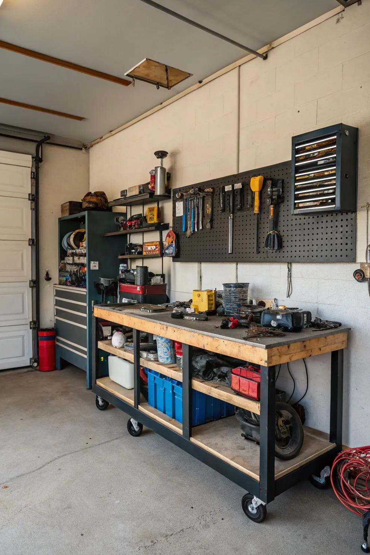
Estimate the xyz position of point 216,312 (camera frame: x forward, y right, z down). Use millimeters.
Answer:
(2721, 226, 252)

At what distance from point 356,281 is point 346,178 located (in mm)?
604

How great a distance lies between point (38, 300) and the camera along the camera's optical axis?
15.7ft

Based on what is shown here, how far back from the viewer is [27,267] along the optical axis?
472 cm

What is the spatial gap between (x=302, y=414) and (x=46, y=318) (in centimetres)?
354

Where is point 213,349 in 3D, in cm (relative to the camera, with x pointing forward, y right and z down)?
(206, 16, 39)

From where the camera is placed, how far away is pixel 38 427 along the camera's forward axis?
3016 mm

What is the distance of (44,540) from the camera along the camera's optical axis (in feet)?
5.81

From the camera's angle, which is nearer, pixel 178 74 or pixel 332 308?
pixel 332 308

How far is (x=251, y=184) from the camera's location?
2.70m

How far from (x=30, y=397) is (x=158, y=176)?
8.11 feet

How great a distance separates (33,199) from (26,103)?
47.7 inches

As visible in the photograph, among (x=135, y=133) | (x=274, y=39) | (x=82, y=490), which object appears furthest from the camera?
(x=135, y=133)

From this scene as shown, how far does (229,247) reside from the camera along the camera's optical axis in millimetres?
2933

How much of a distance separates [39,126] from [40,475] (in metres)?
3.87

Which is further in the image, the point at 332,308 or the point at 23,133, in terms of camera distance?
the point at 23,133

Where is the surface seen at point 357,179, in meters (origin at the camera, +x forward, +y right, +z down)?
(2.20, 1.00, -0.57)

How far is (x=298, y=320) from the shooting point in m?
2.06

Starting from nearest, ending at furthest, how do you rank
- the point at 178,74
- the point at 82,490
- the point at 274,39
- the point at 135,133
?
1. the point at 82,490
2. the point at 274,39
3. the point at 178,74
4. the point at 135,133

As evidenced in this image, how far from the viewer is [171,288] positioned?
3.69 meters

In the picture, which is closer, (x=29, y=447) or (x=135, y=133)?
(x=29, y=447)

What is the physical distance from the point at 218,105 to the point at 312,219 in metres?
1.41

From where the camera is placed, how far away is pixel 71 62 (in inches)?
121
